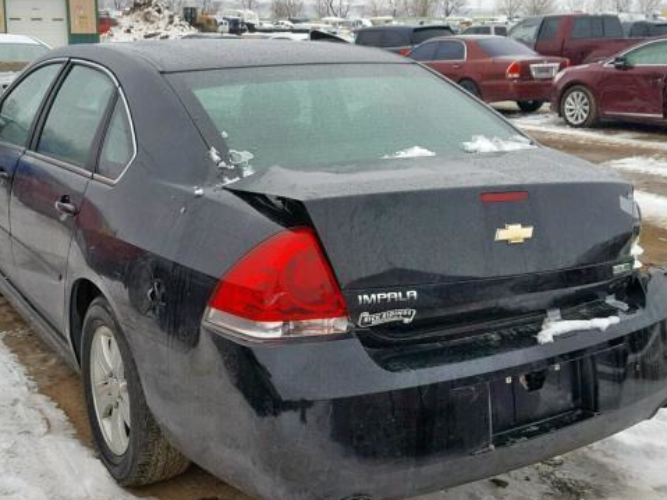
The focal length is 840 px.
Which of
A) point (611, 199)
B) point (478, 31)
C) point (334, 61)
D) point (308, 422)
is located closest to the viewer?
point (308, 422)

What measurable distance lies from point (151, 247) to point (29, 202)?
137 centimetres

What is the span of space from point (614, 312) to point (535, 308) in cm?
35

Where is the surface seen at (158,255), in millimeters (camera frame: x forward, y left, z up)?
(2706, 567, -18)

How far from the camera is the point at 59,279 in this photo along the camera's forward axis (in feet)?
11.6

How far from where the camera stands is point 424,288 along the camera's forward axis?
96.3 inches

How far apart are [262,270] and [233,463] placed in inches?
22.8

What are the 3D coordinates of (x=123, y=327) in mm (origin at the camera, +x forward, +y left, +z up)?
(2893, 725, -269)

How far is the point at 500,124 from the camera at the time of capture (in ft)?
11.9

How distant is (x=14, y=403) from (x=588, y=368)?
2564mm

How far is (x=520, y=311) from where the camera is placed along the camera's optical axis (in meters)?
2.64

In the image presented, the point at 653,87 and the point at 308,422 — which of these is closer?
the point at 308,422

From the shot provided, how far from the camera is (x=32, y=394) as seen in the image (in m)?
3.93

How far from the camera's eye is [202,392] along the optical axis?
251 cm

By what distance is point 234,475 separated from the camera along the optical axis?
249 cm

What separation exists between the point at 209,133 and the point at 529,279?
118 cm

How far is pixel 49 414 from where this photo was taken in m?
3.74

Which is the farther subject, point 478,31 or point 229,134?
point 478,31

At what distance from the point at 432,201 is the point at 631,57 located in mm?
11625

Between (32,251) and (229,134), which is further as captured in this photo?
(32,251)

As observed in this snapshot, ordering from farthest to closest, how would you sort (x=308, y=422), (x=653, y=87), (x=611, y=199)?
1. (x=653, y=87)
2. (x=611, y=199)
3. (x=308, y=422)

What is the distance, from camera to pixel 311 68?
350 centimetres

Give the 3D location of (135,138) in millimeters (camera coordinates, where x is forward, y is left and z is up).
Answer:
(3057, 725, 408)
